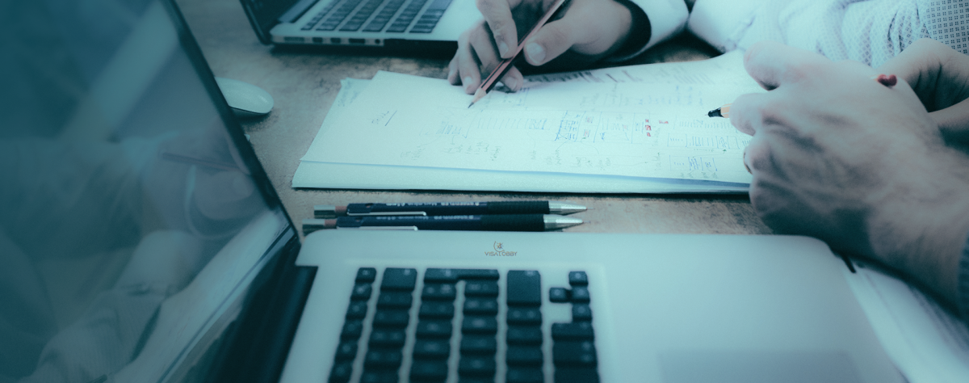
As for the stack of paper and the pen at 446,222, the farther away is the stack of paper.
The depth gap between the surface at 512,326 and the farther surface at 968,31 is 0.087 m.
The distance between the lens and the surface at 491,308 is 0.180 m.
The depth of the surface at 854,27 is 0.312 m.
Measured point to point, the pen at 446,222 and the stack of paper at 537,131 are 0.099 m apart.
